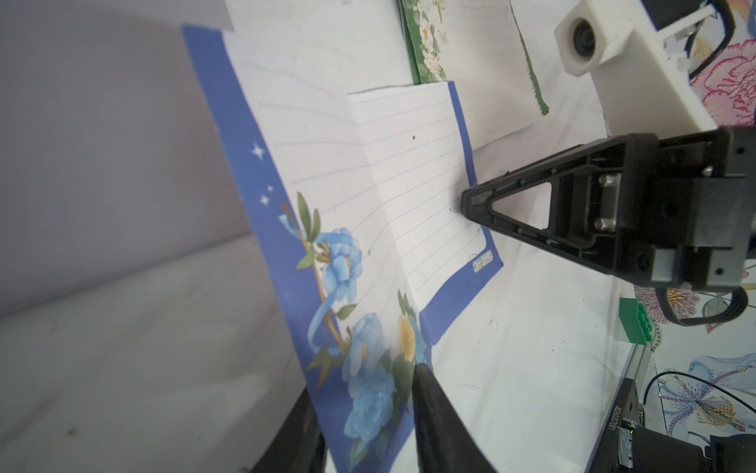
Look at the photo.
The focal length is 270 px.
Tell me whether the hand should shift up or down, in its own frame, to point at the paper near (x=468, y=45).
up
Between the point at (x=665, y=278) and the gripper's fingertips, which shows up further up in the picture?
the point at (x=665, y=278)
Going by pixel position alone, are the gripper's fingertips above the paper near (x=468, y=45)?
no
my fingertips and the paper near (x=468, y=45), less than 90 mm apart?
no
